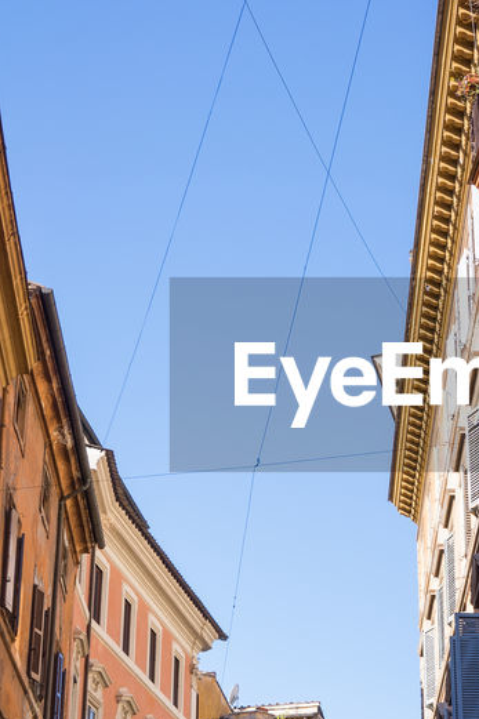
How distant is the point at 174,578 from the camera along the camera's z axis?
44.1 m

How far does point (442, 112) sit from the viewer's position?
99.6 ft

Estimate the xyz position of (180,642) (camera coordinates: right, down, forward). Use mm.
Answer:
(-1535, 7358, 46148)

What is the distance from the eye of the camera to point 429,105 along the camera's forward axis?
102 ft

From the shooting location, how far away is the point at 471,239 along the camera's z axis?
29.3 meters

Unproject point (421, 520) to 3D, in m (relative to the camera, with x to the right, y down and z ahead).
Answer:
(4.21, 3.73, 40.70)

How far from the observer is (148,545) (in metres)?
41.6

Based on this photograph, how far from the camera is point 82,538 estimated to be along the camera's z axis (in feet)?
117

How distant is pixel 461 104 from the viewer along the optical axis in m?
29.4

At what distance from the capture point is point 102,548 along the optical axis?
38.8 m

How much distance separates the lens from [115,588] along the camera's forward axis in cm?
3989
